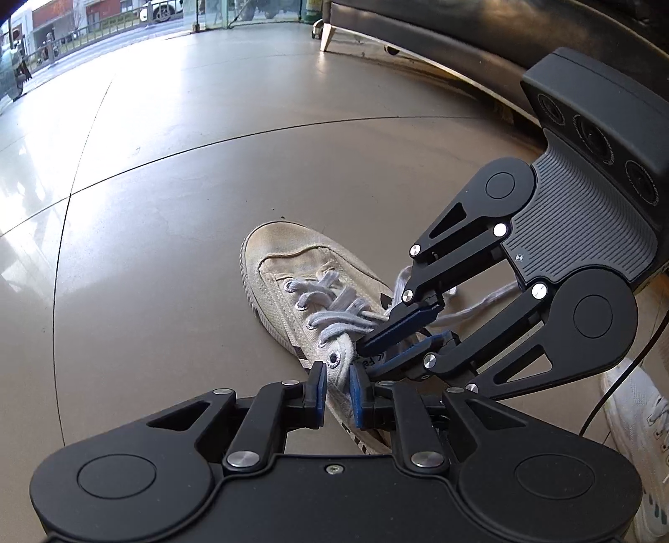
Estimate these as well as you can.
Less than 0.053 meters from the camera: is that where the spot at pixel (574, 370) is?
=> no
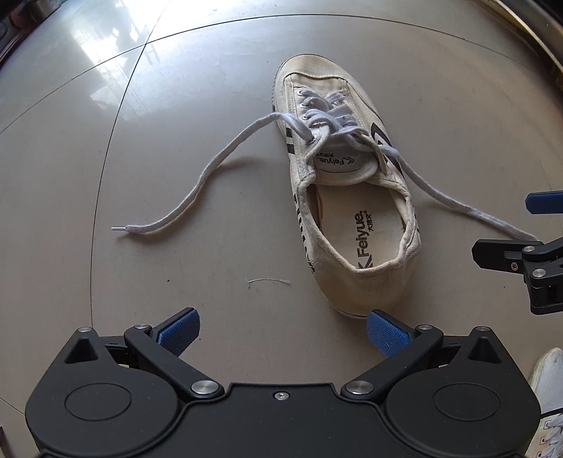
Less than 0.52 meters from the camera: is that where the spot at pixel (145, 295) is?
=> yes
